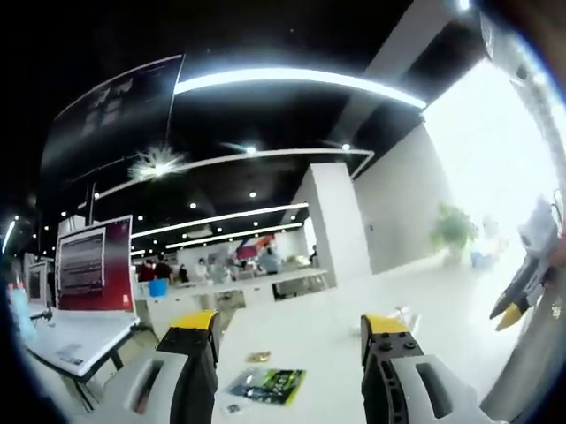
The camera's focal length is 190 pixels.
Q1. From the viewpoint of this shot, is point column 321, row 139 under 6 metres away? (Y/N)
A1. Y

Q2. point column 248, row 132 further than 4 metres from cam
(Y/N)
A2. N

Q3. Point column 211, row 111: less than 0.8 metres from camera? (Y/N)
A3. N

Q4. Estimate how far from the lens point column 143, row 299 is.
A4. approx. 2.00 metres

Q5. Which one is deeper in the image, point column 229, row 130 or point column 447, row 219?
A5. point column 229, row 130

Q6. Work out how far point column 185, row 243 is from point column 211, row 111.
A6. approx. 4.25 metres

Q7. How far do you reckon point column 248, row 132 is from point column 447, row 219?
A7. approx. 2.52 metres

